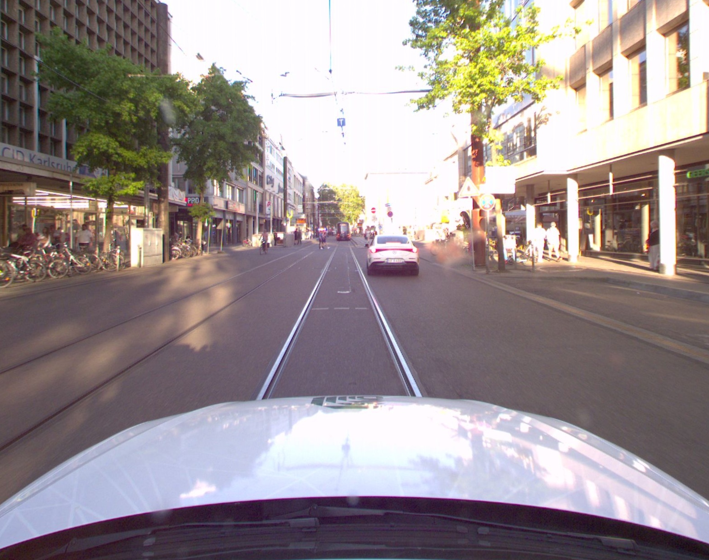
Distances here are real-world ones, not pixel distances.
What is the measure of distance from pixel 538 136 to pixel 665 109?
6306 millimetres

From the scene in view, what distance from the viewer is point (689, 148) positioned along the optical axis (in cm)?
1352

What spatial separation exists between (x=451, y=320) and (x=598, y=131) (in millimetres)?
12821

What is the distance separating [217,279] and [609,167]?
15558 millimetres

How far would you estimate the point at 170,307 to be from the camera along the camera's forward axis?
943 cm

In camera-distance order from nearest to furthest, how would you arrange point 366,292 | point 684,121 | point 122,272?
point 366,292 < point 684,121 < point 122,272

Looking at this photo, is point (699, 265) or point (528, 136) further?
point (528, 136)

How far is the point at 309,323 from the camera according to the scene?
772 centimetres

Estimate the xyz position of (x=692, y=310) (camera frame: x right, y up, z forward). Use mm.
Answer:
(6353, -524, 8639)

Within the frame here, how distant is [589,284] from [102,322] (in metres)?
12.1

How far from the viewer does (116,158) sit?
15738mm

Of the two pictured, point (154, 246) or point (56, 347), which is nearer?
point (56, 347)

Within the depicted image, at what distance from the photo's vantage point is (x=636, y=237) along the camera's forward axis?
836 inches

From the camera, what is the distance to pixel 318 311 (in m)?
8.71

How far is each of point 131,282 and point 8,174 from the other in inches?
232

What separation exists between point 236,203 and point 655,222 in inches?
1782

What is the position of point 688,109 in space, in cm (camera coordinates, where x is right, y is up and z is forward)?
(921, 468, 1201)

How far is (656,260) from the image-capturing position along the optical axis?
49.1 ft

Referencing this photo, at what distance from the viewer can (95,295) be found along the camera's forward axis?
10.7 m

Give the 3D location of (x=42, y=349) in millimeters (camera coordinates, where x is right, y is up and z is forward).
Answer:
(-4310, -923, 6090)

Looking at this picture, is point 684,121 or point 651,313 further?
point 684,121

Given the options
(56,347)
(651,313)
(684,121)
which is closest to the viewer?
(56,347)

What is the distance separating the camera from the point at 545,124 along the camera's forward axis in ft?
60.5
